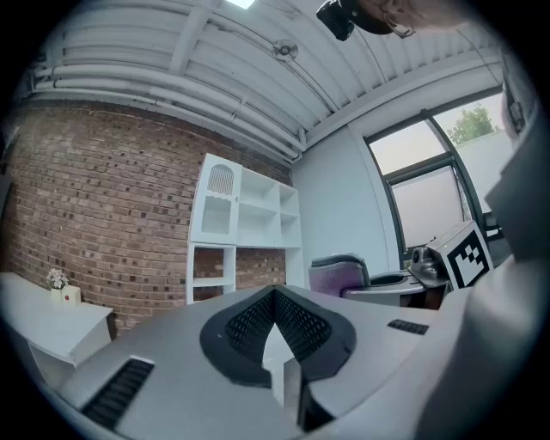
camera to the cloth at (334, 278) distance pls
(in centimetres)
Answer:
15.7 centimetres, roughly.
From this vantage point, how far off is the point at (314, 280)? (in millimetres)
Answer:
Estimated at 174 millimetres.
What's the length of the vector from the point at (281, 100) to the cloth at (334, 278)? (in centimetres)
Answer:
Somewhere around 188.7 centimetres.
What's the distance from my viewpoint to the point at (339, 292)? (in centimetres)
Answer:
Around 15.4 centimetres.
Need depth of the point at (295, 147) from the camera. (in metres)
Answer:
I'd say 1.677 metres.
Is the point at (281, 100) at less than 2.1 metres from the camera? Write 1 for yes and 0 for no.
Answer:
1
